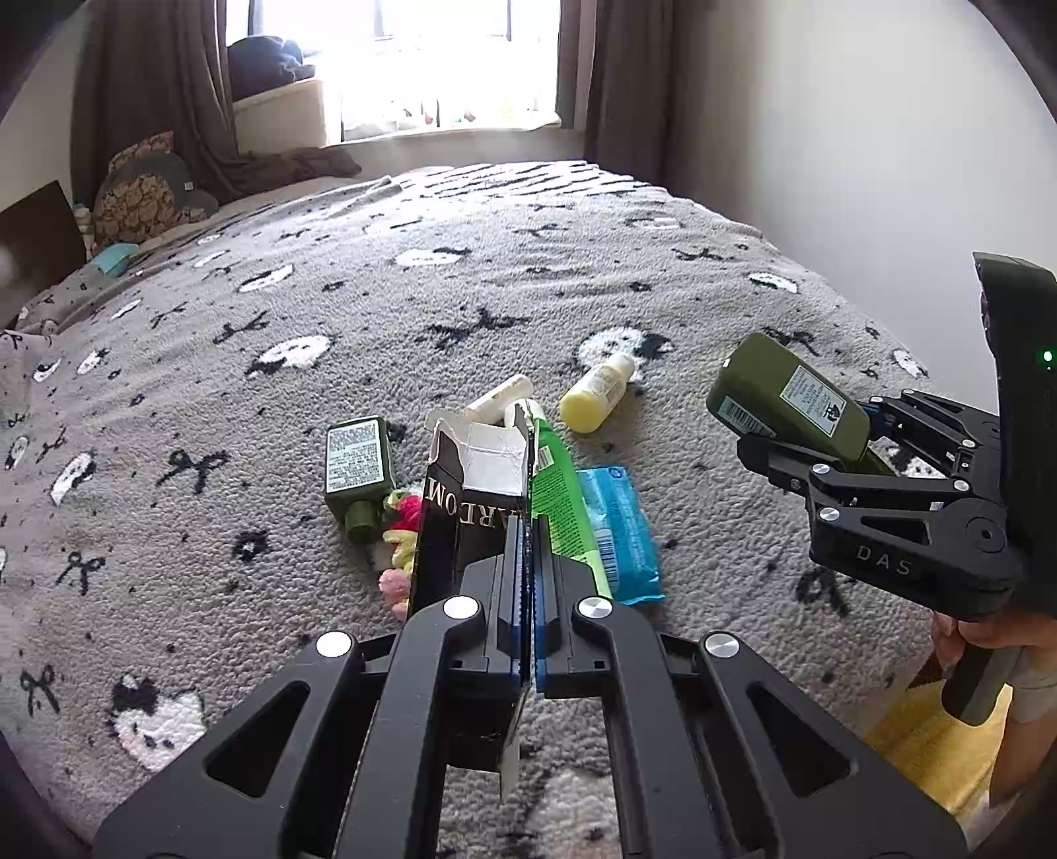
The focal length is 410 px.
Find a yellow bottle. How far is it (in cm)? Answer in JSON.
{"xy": [592, 398], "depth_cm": 26.4}
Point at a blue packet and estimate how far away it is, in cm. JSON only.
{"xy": [618, 523], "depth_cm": 20.7}
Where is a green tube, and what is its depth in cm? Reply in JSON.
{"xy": [555, 484], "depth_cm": 22.2}
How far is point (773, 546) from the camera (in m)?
0.21
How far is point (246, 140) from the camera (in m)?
0.96
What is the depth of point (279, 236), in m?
0.63
